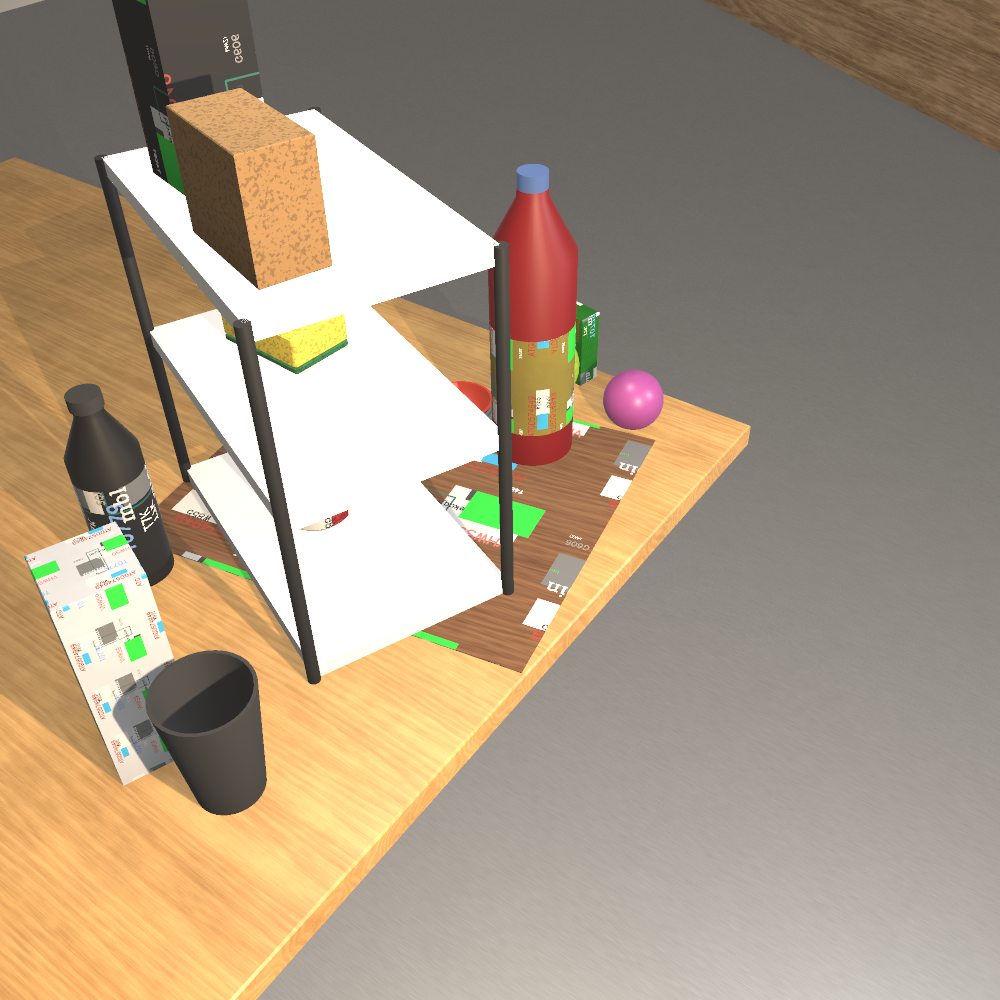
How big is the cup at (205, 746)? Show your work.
Physical size ≈ 12.7 cm
Endpoints: (197, 652), (212, 813)
Size in the image = √((212 - 197)² + (813 - 652)²) = 162 px
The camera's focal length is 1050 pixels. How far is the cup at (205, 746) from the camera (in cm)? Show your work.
Distance from the camera = focal length × physical size / size in the image = 1050 × 12.7 / 162 = 82.3 cm
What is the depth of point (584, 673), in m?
1.837
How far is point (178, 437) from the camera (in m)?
1.082
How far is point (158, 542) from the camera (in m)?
0.985
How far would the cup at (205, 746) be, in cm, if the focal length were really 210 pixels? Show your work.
Distance from the camera = focal length × physical size / size in the image = 210 × 12.7 / 162 = 16.5 cm
